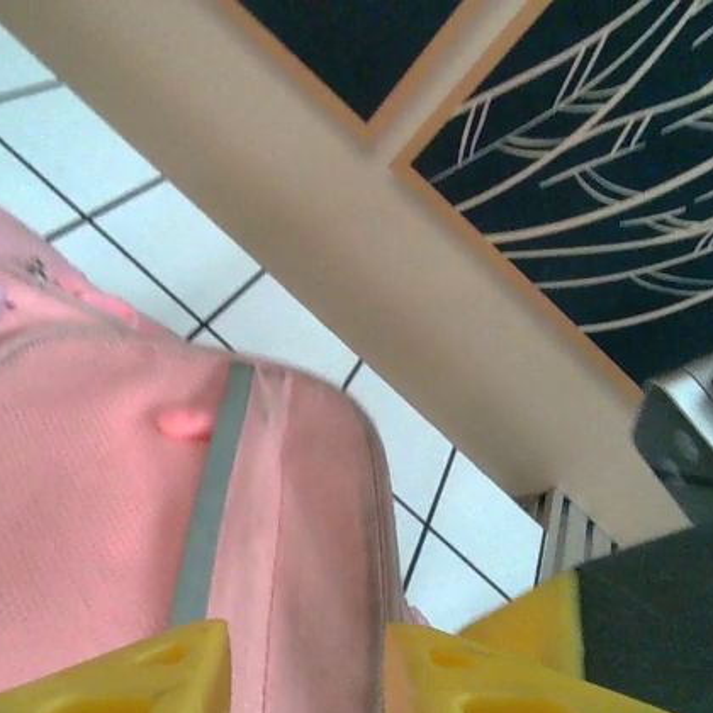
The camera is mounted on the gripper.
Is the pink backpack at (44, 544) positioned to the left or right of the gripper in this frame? Left.
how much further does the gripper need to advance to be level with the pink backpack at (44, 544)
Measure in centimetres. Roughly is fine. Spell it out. Eleven centimetres.
